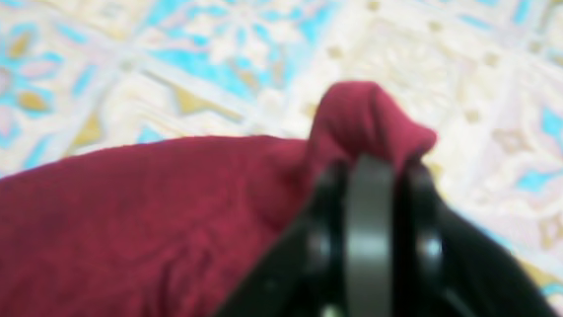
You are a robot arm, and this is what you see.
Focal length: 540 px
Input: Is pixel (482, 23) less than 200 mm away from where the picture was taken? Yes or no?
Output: No.
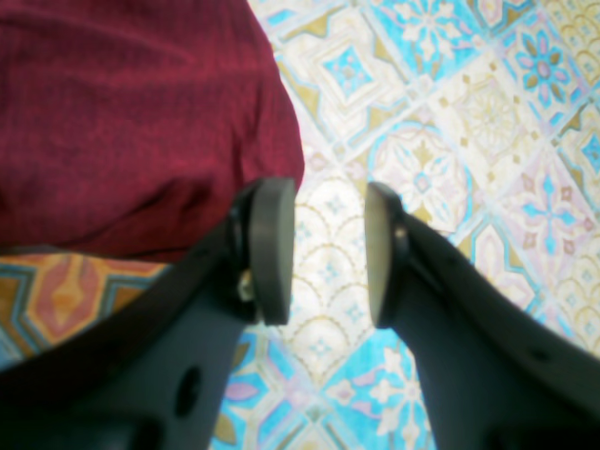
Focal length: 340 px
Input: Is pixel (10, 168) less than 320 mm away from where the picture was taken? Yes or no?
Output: Yes.
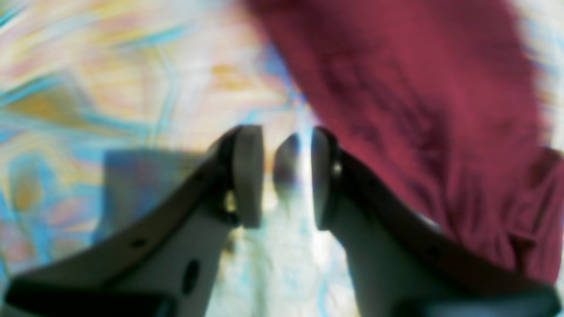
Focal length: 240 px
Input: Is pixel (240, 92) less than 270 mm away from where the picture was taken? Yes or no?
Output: Yes.
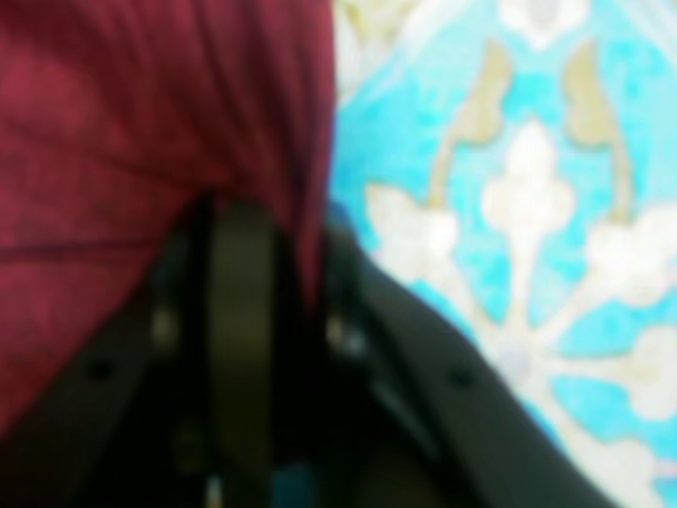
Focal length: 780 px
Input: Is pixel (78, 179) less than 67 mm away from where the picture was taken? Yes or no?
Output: No.
